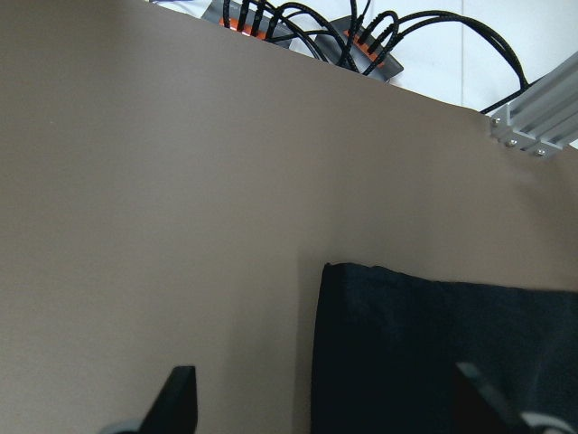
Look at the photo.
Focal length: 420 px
the point at [495, 217] depth estimate: 39.3 centimetres
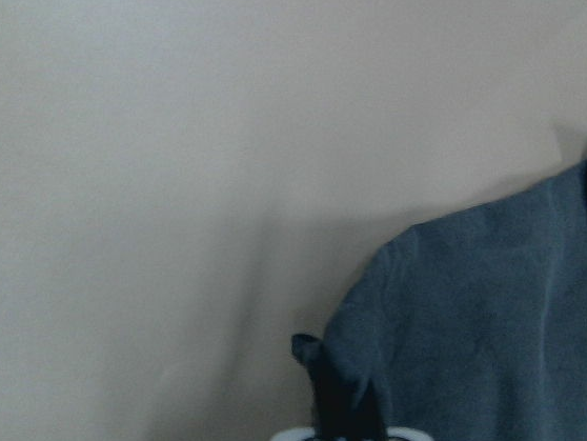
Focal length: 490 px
the point at [462, 97] depth estimate: 27.9 centimetres
